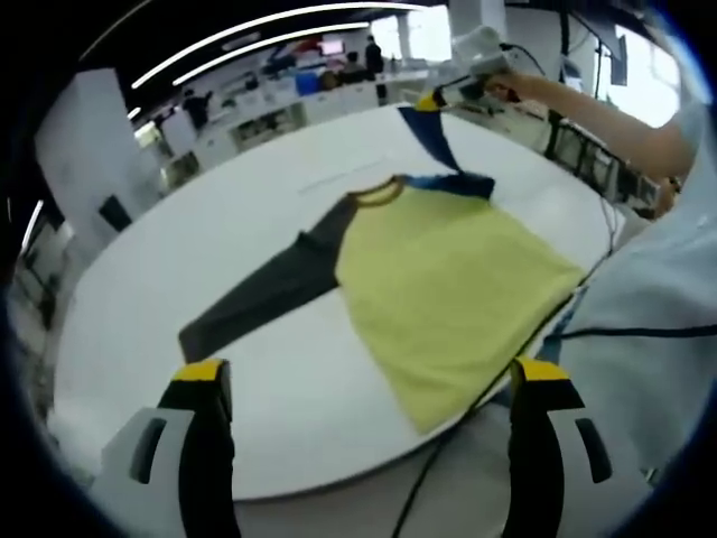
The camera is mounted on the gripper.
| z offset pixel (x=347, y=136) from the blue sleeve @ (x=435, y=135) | 16.6 inches |
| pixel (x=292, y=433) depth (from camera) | 8.8 inches |
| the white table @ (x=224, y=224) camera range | 21.0 inches |
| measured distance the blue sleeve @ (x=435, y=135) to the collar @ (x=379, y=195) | 7.0 inches |
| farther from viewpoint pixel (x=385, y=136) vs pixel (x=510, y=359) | pixel (x=385, y=136) |
